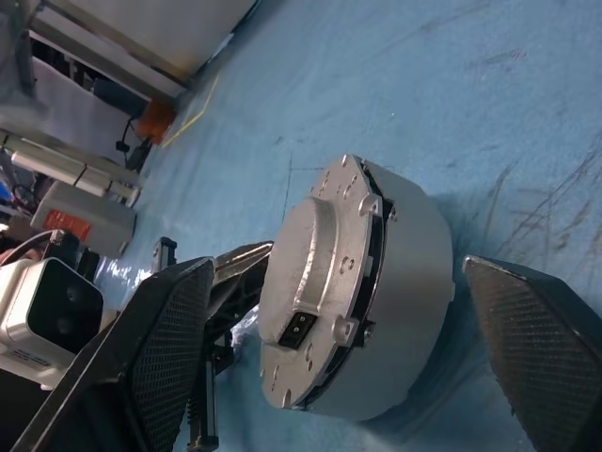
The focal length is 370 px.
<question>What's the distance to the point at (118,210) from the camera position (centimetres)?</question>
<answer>about 80.0 centimeters</answer>
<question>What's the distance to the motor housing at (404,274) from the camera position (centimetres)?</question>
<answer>about 9.9 centimeters</answer>
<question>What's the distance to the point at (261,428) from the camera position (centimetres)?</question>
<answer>about 19.4 centimeters</answer>
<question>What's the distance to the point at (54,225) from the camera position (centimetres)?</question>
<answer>about 72.7 centimeters</answer>
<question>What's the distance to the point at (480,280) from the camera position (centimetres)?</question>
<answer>about 9.4 centimeters</answer>
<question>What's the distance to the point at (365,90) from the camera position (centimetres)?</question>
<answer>about 25.3 centimeters</answer>
